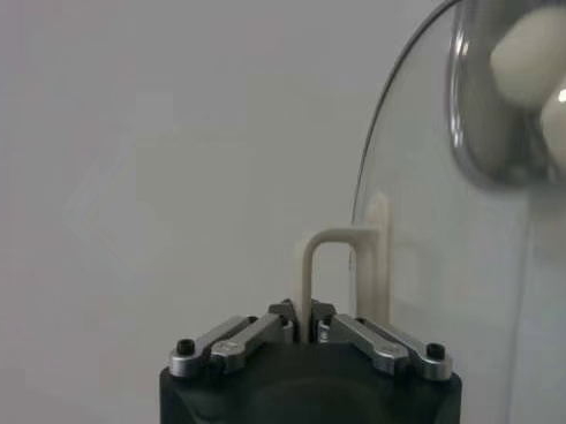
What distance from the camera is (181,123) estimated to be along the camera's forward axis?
1.857ft

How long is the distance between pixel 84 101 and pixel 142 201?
17.3 cm

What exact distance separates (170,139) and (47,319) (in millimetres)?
331

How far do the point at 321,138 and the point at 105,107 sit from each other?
0.327 metres

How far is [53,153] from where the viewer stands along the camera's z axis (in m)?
0.571

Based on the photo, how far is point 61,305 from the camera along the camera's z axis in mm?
572

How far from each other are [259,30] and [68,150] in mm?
338

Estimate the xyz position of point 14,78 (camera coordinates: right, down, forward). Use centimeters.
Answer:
(-41.0, -20.3, 57.5)

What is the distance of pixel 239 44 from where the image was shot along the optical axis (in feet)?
1.840

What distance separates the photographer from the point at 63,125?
1.872 feet

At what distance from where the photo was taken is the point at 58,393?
57.1cm

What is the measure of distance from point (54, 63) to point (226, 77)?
10.33 inches

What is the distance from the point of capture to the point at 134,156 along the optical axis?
1.868 ft

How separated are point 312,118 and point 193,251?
10.50 inches

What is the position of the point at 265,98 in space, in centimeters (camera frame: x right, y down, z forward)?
(-2.6, -16.9, 56.4)

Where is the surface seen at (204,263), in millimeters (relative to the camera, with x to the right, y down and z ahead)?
(-117, 76, 565)

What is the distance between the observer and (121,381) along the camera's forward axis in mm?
567

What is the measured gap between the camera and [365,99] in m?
0.559
